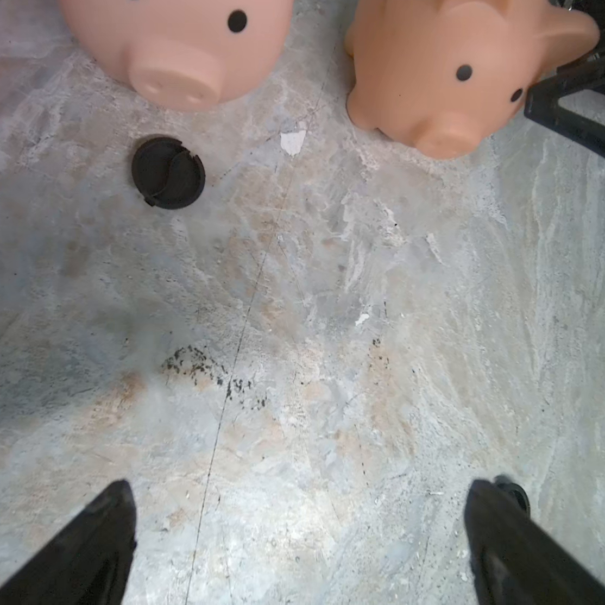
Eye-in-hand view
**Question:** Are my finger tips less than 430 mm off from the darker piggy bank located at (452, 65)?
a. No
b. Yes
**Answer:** b

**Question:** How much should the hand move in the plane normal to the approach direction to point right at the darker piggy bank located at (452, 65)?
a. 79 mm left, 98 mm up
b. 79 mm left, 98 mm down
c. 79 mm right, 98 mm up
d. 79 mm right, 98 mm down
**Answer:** c

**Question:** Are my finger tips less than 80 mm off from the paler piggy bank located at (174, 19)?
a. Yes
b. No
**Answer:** b

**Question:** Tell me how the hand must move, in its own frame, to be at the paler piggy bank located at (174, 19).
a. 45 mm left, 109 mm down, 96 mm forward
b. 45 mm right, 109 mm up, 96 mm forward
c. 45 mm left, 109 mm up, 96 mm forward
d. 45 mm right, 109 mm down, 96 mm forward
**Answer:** c

